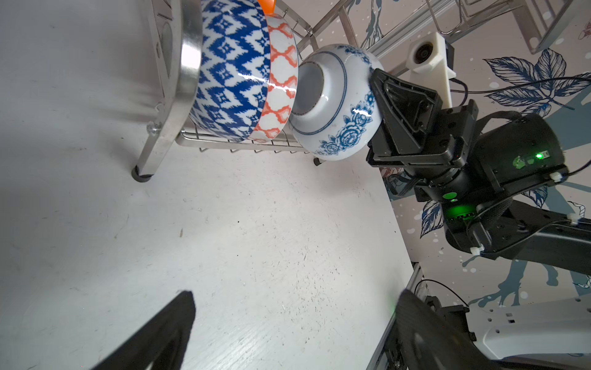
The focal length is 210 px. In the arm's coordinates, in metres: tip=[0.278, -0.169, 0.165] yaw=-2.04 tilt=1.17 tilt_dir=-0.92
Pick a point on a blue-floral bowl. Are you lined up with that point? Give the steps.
Blue-floral bowl: at (335, 118)
Spot straight below the gripper: (171, 304)
Offset right in the image ≈ 0.052 m
Offset up in the image ≈ 0.136 m
Image right, in the arm's axes = (cos(yaw), sin(yaw)) = (cos(-2.04), sin(-2.04)) = (-0.452, -0.892)
Image up, in the arm's axes = (-sin(yaw), cos(yaw)) = (0.892, -0.452)
Move = offset right × image right + offset up × image up = 0.052 × (-0.452, -0.892) + 0.136 × (0.892, -0.452) = (0.098, -0.108) m
Goal = tip + move = (0.278, -0.169) + (0.098, -0.108) = (0.376, -0.277) m
Distance to move = √(0.098² + (-0.108)²) = 0.146 m
Lined up (within 0.02 m)? 0.146 ≥ 0.02, so no
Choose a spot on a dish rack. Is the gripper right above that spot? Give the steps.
Dish rack: at (177, 14)
Spot straight below the gripper: (171, 304)
Offset right in the image ≈ -0.078 m (measured in the arm's xy plane; from this camera angle, the point appears right of the landing spot)
Offset up in the image ≈ 0.123 m
Image right, in the arm's axes = (cos(yaw), sin(yaw)) = (cos(-2.04), sin(-2.04)) = (-0.452, -0.892)
Image up, in the arm's axes = (-sin(yaw), cos(yaw)) = (0.892, -0.452)
Move = offset right × image right + offset up × image up = -0.078 × (-0.452, -0.892) + 0.123 × (0.892, -0.452) = (0.145, 0.014) m
Goal = tip + move = (0.278, -0.169) + (0.145, 0.014) = (0.423, -0.155) m
Distance to move = √(0.145² + 0.014²) = 0.146 m
Lined up (within 0.02 m)? 0.146 ≥ 0.02, so no
